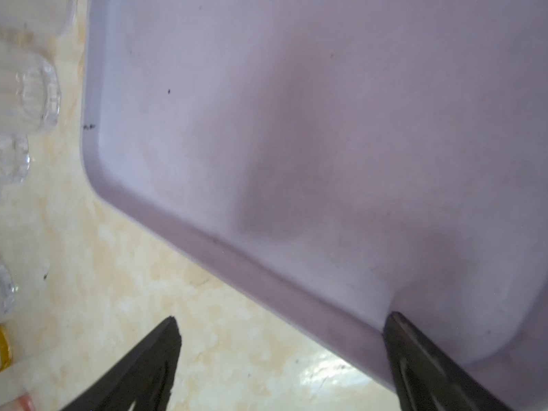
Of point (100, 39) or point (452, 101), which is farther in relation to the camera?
point (100, 39)

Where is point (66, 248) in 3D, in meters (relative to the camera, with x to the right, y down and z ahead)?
(-0.201, 0.039, 0.234)

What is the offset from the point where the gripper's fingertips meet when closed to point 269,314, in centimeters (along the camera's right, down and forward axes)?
(-0.4, 0.9, 3.2)

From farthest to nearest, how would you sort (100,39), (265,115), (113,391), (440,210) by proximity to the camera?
1. (100,39)
2. (265,115)
3. (440,210)
4. (113,391)

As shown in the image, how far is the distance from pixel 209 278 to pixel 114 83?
0.145m

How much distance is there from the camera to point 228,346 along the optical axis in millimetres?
146

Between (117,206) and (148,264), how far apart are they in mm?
46

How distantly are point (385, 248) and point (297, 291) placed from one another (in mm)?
47

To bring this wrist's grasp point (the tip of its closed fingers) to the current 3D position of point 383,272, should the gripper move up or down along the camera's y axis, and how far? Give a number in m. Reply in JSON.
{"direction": "up", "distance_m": 0.020}

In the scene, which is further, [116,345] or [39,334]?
[39,334]

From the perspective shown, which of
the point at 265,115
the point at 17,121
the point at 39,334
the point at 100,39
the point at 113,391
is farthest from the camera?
the point at 39,334

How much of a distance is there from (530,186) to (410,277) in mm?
48

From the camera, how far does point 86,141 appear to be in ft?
0.594

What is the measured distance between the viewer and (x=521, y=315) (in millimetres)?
78

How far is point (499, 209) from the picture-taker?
0.076m

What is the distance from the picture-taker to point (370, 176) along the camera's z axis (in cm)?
9.4

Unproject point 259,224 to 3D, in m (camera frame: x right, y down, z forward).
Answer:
(-0.007, 0.009, 0.123)

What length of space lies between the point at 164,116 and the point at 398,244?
0.478 ft

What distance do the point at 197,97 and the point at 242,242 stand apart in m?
0.081

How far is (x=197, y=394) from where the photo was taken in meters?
0.165

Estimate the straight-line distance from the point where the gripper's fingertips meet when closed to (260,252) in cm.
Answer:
3.8

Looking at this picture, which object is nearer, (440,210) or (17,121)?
(440,210)

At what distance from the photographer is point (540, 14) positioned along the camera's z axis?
2.55 inches

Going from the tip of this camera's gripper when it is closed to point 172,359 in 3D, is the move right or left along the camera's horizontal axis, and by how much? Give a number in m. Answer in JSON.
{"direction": "left", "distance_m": 0.041}

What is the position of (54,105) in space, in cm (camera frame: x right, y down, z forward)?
(-19.4, -8.3, 20.8)

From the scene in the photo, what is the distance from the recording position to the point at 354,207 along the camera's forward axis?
0.099 metres

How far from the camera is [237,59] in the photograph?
4.54 inches
